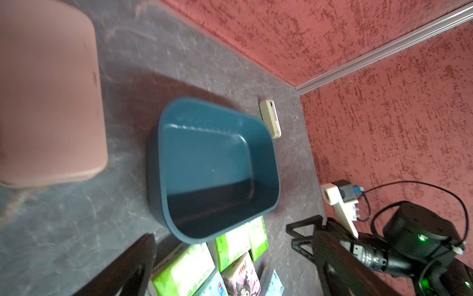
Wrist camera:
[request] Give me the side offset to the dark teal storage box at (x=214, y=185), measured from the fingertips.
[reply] 35 millimetres to the left
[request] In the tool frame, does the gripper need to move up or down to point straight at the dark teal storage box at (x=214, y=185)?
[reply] down
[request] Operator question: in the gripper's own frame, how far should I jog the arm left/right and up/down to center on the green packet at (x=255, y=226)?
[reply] 39 millimetres to the right, 178 millimetres down
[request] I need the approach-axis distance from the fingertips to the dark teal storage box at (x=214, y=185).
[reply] 169 millimetres
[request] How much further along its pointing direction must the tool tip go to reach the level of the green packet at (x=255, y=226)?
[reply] 154 millimetres
